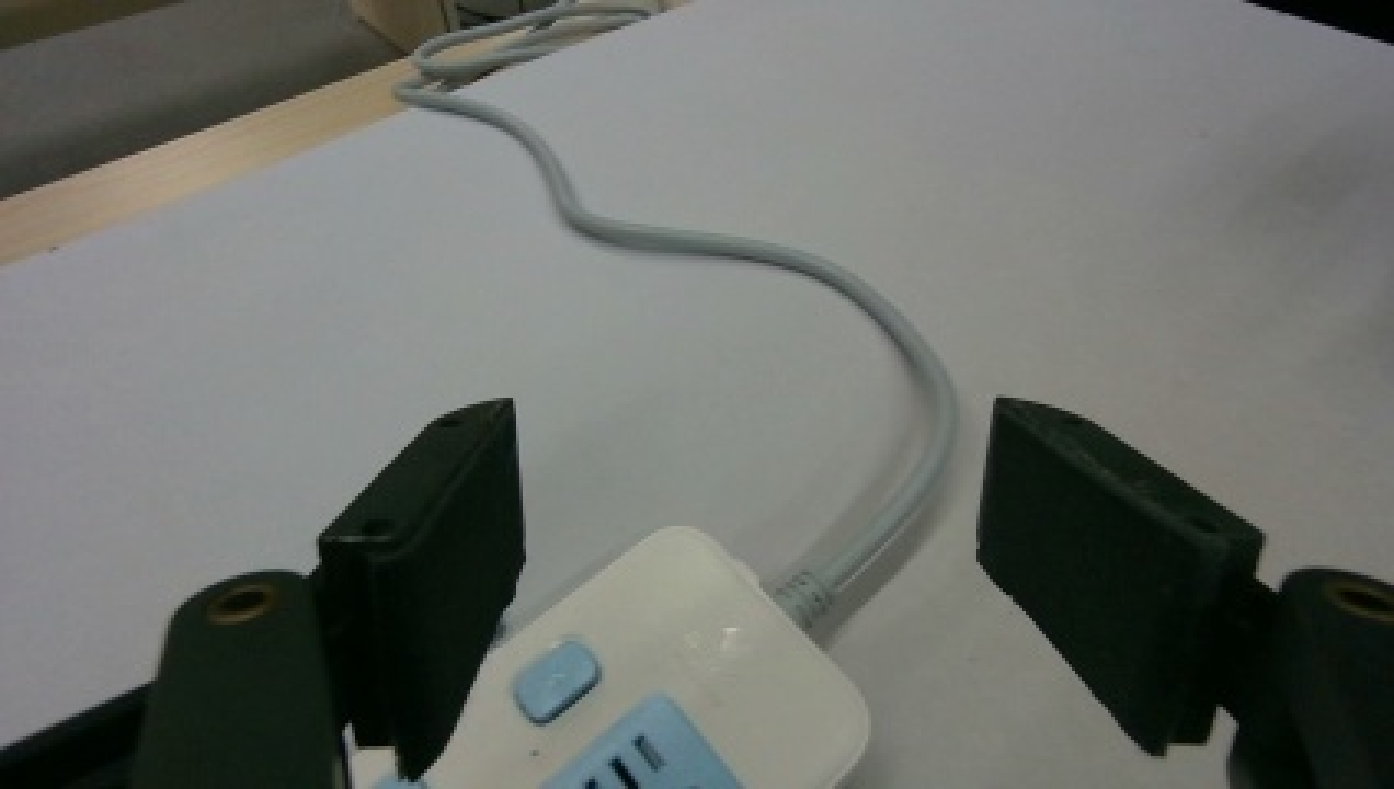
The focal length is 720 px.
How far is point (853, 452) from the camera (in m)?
0.234
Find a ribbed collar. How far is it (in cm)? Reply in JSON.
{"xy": [807, 590], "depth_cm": 18.3}
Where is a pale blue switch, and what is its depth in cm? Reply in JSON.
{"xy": [553, 678], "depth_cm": 15.8}
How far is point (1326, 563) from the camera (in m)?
0.209
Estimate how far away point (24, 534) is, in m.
0.214
